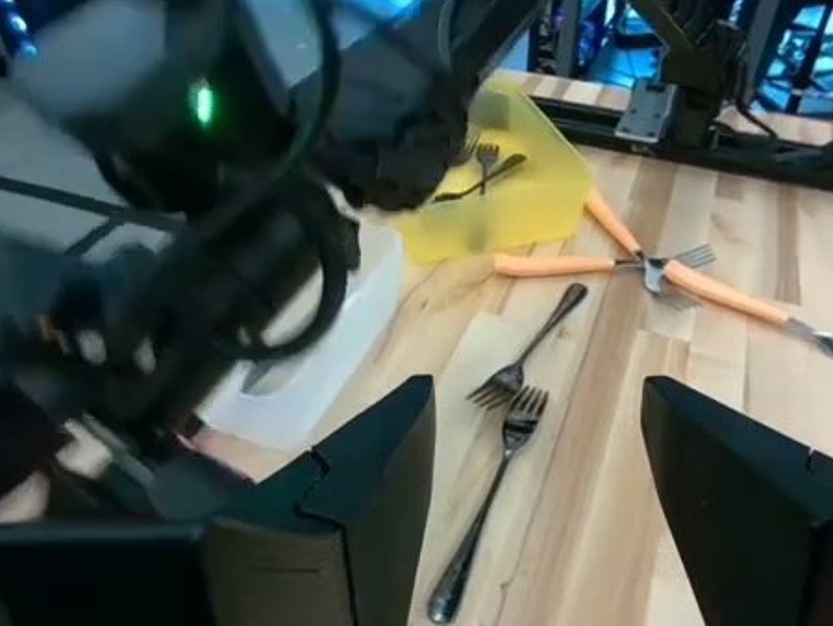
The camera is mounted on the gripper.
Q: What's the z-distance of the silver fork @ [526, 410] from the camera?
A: 42.8 cm
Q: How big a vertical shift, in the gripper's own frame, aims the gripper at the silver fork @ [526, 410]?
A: Down 16.6 cm
